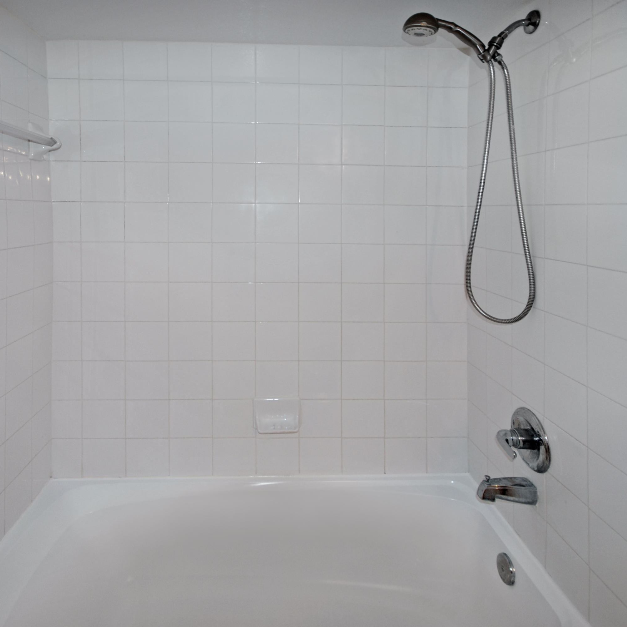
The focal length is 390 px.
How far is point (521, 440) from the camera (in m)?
1.112
